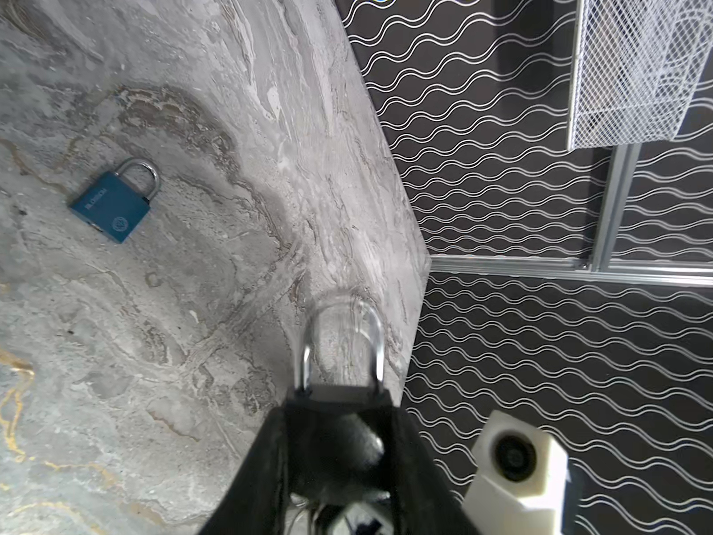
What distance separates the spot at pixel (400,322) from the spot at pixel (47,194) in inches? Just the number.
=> 25.3
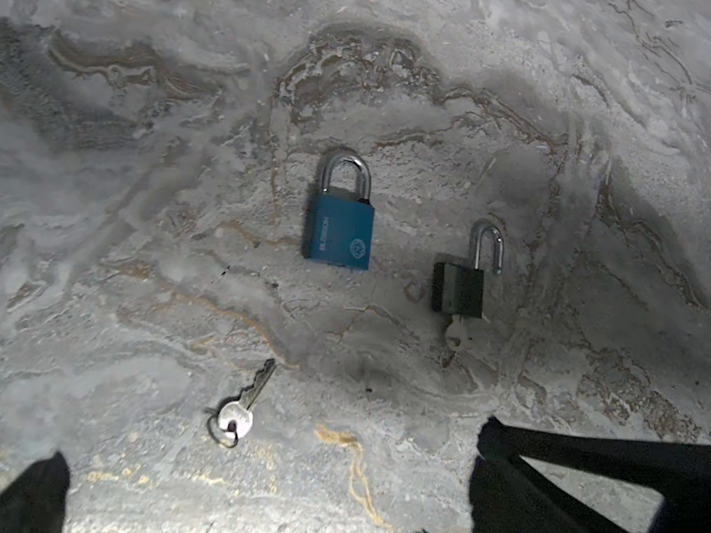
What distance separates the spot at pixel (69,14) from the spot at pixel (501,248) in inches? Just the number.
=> 11.2
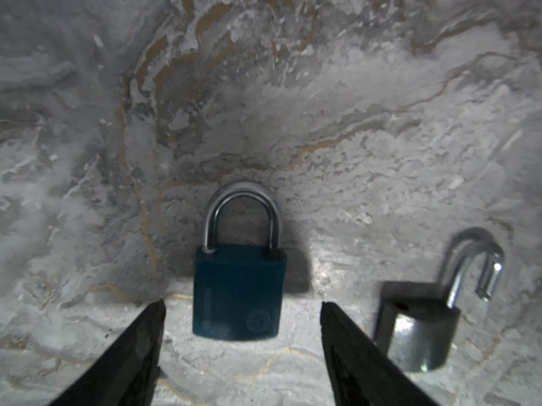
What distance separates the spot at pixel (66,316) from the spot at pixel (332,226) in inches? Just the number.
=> 5.0
